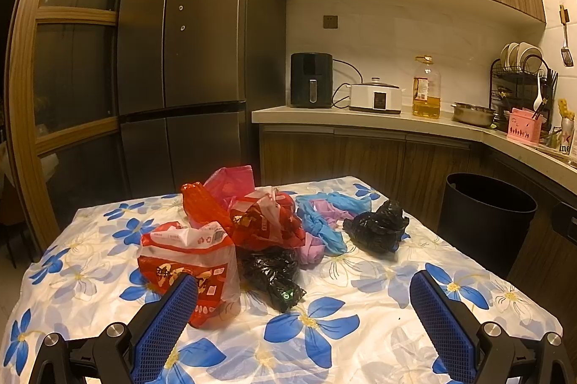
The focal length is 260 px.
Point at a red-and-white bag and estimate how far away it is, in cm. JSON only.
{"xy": [204, 252], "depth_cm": 26.7}
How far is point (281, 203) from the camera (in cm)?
31.3
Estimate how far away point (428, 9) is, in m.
1.094
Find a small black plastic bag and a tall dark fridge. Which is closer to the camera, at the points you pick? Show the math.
Small black plastic bag: at (377, 231), depth ~ 34.7 cm
Tall dark fridge: at (202, 24), depth ~ 77.5 cm
Compare the depths: 34.7 < 77.5
Closer: small black plastic bag
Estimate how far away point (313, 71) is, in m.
1.194
